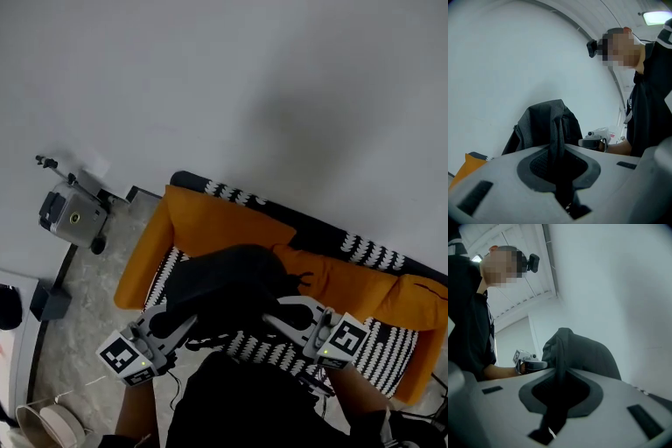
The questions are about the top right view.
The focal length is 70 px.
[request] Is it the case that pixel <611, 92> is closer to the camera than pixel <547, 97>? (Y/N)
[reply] N
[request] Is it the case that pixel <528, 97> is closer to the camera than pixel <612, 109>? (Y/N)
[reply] Y
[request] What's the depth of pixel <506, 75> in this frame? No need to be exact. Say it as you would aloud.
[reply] thirty-four centimetres
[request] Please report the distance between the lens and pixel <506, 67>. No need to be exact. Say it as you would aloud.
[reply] thirty-three centimetres
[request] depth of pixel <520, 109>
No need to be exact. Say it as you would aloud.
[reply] forty-two centimetres
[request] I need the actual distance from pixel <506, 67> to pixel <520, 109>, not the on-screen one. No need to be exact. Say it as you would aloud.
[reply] thirty-three centimetres
